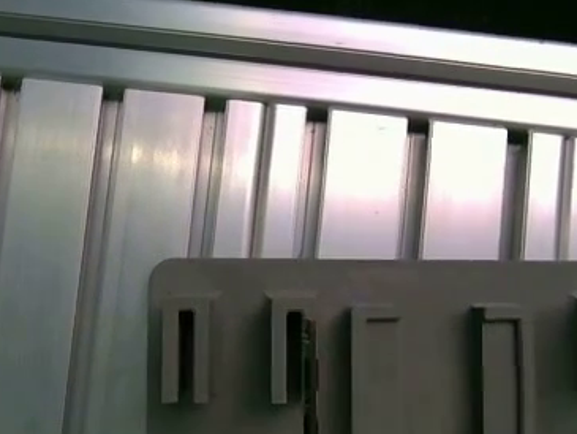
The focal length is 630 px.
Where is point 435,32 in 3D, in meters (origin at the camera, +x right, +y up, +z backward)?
(0.057, 0.071, -0.252)

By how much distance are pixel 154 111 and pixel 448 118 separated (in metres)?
0.113

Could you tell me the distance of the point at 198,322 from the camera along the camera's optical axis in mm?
205

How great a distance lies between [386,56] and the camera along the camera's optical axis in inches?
9.79

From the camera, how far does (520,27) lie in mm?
1097

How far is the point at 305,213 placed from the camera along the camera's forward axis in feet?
0.793

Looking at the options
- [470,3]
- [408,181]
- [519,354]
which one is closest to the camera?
[519,354]

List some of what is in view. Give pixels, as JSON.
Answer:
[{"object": "ram", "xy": [310, 409]}]

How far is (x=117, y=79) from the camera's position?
24.1 cm

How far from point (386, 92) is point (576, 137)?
0.254 feet

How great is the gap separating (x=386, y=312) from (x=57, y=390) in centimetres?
12.3

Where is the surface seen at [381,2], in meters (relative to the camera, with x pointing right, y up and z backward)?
(0.155, 0.355, -1.085)

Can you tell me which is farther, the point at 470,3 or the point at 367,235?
the point at 470,3

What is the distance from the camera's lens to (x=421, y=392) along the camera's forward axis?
8.93 inches

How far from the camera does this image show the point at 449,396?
0.745 ft

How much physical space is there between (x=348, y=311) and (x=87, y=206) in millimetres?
105

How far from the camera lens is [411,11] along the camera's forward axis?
108.6cm

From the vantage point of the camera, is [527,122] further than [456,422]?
Yes
